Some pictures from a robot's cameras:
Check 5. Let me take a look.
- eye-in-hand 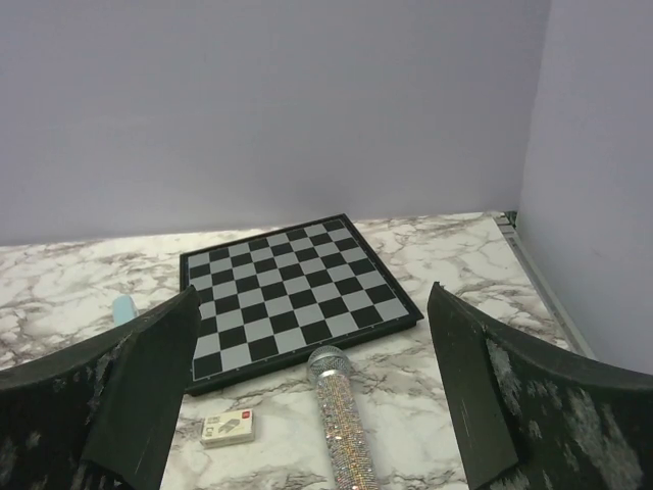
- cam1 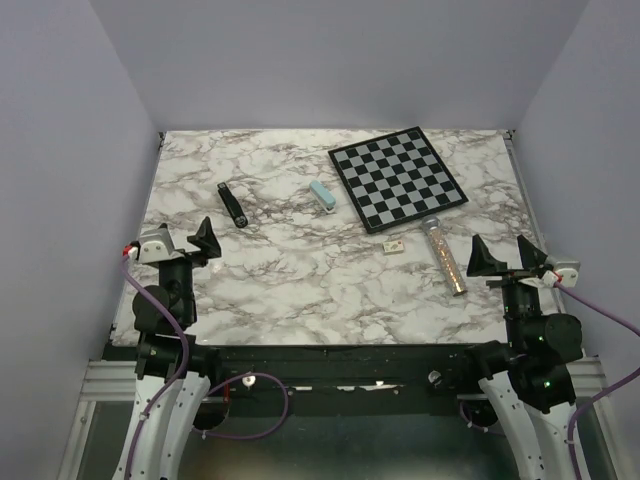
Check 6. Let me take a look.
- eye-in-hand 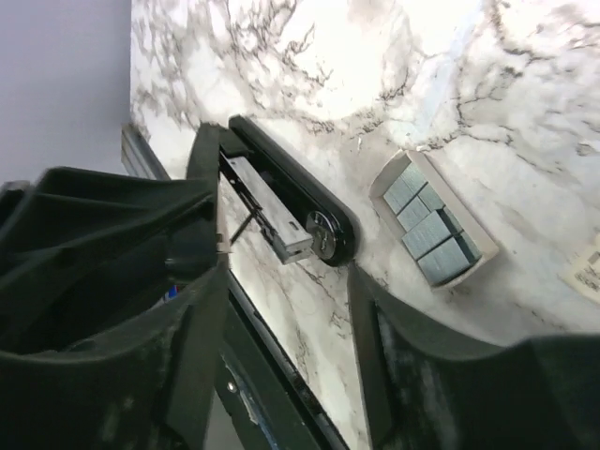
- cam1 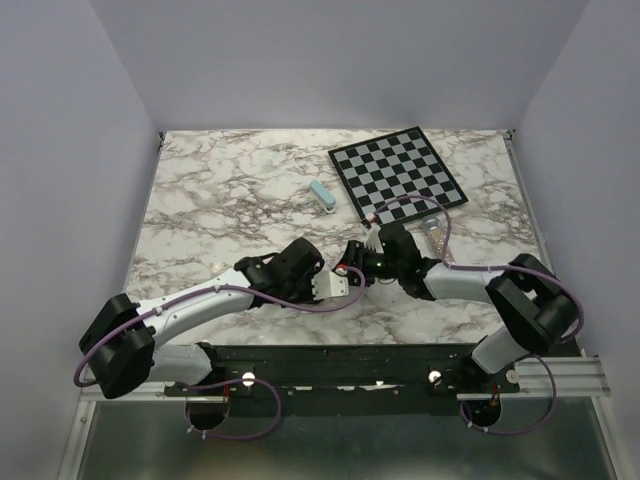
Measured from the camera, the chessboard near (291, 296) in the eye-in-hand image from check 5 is 0.591 m away.
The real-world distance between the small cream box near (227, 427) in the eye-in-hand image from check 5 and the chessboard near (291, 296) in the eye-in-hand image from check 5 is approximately 0.209 m.
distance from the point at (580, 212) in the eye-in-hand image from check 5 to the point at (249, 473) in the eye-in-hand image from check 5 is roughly 0.532 m
